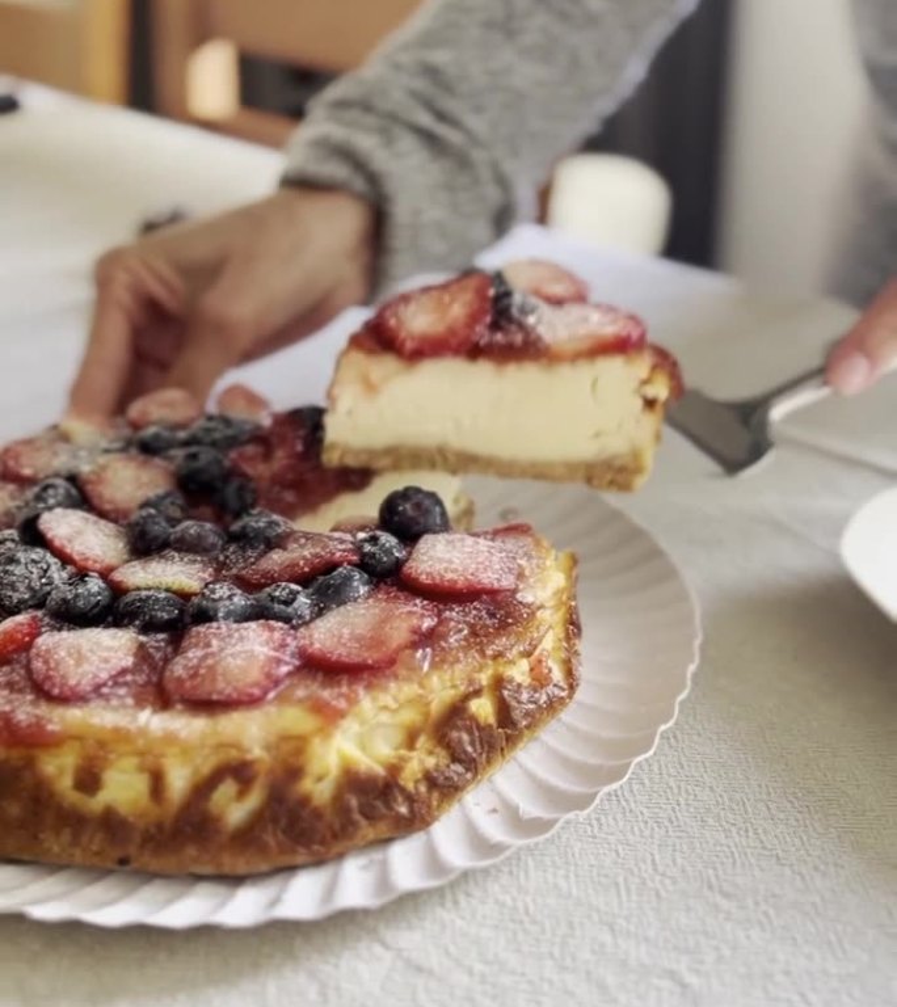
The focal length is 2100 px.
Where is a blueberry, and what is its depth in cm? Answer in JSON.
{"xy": [222, 605], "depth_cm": 43.9}
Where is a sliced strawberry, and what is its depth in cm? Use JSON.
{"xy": [366, 632], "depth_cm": 43.8}
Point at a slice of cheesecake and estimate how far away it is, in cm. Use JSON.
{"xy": [501, 382], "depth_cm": 54.8}
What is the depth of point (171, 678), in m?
0.426
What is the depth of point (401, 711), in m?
0.434
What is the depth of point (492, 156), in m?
0.689
